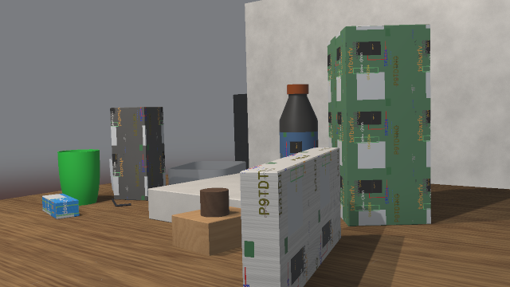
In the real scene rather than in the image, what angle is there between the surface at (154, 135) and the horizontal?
Roughly 90 deg

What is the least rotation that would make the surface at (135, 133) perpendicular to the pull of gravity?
Roughly 90 deg

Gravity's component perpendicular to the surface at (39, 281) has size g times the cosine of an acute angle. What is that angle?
Roughly 0 deg

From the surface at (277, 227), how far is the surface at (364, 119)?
Roughly 259 mm

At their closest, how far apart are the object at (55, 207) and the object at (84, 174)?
Roughly 16 mm

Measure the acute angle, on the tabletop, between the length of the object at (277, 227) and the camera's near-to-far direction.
Roughly 20 deg

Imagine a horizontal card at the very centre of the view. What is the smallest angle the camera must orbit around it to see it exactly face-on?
Roughly 86 deg

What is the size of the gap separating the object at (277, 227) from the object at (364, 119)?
Roughly 51 mm

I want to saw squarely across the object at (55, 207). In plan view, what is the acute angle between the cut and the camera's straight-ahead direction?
Roughly 54 deg

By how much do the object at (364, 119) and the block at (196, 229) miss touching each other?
Roughly 107 mm

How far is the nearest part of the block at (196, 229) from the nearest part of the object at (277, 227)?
Roughly 48 mm

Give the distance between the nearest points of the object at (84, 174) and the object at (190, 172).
Roughly 153 mm

